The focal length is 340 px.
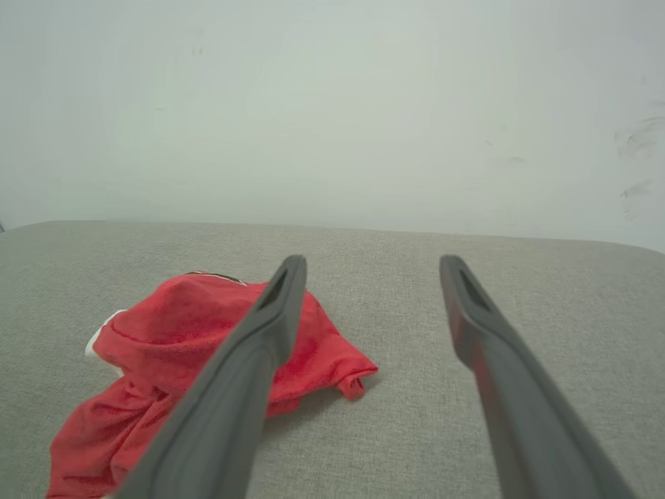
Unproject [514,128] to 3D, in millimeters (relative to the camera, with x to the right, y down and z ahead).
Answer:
(296, -199, 520)

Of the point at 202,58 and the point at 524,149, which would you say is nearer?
the point at 524,149

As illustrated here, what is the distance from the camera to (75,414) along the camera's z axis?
19.8 centimetres

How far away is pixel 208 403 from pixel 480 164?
596 millimetres

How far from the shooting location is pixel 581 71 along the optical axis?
1.502 feet

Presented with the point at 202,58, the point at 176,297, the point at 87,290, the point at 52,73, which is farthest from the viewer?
the point at 52,73

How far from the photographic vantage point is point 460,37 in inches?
18.89

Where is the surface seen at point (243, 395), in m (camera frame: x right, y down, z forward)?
(-0.017, 0.029, 0.069)

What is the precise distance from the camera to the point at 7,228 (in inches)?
36.89

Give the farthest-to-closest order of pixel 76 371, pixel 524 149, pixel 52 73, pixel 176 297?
pixel 52 73 → pixel 524 149 → pixel 76 371 → pixel 176 297

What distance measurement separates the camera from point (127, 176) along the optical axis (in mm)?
757

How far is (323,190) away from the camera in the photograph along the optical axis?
2.167 ft

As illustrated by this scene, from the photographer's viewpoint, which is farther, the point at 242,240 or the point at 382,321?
the point at 242,240

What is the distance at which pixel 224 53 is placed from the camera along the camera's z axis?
58.0cm

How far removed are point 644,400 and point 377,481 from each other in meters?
0.210

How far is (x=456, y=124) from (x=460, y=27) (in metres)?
0.139

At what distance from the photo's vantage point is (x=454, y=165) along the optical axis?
1.883ft

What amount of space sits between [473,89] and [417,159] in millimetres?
141

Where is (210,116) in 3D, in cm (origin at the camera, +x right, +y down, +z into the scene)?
(-22.2, -24.5, 64.1)

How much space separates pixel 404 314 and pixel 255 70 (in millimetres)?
490

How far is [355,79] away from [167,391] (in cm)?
52.0

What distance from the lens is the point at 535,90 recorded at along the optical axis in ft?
1.598

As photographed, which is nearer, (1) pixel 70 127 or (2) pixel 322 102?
(2) pixel 322 102
